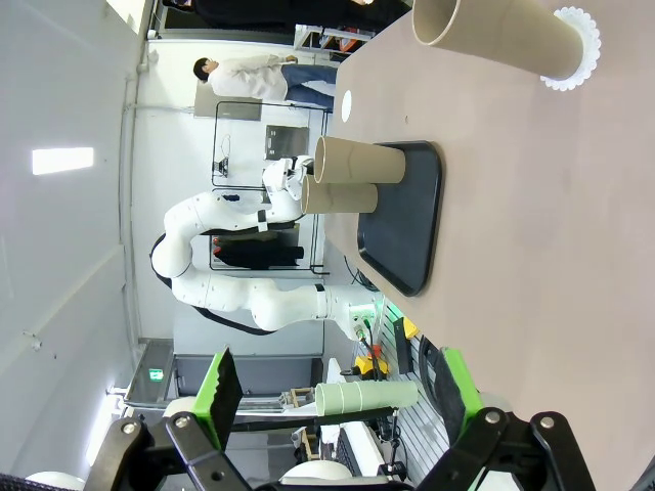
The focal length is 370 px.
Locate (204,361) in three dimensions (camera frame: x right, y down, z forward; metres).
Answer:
(-1.709, 1.412, 4.602)

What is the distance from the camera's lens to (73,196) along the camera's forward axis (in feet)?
8.43

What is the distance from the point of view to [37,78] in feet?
5.58

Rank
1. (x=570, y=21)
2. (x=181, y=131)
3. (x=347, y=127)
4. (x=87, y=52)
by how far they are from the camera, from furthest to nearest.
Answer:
(x=181, y=131), (x=87, y=52), (x=347, y=127), (x=570, y=21)

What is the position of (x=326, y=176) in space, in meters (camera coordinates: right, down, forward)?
(-0.010, -0.136, 0.633)

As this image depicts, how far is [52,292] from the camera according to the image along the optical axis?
226.6 centimetres

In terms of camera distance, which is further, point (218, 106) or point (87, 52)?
point (218, 106)

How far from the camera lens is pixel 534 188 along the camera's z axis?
0.36 m

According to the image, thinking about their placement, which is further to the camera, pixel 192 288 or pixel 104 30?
pixel 104 30

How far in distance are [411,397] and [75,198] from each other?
306.3 cm

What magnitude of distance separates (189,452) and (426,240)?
21.05 inches

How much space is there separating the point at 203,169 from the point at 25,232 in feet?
7.95

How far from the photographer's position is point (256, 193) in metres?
4.25

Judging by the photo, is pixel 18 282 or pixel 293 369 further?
pixel 293 369

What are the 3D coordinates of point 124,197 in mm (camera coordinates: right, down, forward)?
(-2360, -649, 3722)

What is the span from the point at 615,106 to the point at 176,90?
4.50 m

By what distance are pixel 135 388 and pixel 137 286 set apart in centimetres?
125.1

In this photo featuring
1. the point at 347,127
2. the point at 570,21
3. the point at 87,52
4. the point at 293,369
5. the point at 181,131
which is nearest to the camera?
the point at 570,21

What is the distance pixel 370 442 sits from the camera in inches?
40.93

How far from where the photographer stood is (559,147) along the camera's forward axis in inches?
12.51

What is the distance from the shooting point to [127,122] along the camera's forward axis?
3.54 meters

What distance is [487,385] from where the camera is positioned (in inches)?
16.81

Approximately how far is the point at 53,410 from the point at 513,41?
328.3cm
